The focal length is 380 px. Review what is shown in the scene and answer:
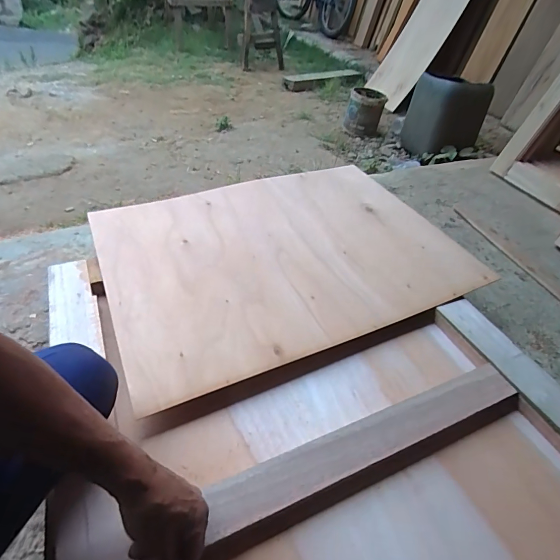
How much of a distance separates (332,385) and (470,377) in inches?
8.73

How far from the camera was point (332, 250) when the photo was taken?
0.840 metres

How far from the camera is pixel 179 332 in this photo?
2.125ft

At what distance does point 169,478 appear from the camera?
0.399 m

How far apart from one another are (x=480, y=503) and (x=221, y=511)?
338mm

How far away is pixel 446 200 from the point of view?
1244 millimetres

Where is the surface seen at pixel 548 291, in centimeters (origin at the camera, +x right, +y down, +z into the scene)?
(65.1, 2.7, 93.1)

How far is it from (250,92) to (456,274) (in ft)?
6.995

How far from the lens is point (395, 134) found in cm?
196.6

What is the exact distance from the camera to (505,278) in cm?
95.4

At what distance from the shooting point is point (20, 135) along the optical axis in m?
1.741

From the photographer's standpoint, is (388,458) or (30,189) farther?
(30,189)

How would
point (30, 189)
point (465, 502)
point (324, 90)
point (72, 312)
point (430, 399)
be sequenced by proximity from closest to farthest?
point (465, 502), point (430, 399), point (72, 312), point (30, 189), point (324, 90)

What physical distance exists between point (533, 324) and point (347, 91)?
202.2cm

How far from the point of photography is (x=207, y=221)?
0.865 meters

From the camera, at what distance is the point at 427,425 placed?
0.553 metres

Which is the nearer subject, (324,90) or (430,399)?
(430,399)

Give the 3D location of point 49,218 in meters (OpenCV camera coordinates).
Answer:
(-0.732, -0.196, 1.209)

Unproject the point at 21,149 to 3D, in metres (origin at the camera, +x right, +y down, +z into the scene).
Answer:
(-1.107, -0.560, 1.628)

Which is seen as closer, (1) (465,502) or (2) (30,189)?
(1) (465,502)

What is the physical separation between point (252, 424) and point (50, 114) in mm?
2132

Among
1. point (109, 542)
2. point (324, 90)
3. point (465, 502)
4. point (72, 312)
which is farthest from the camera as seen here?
point (324, 90)

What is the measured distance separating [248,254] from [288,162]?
34.80 inches
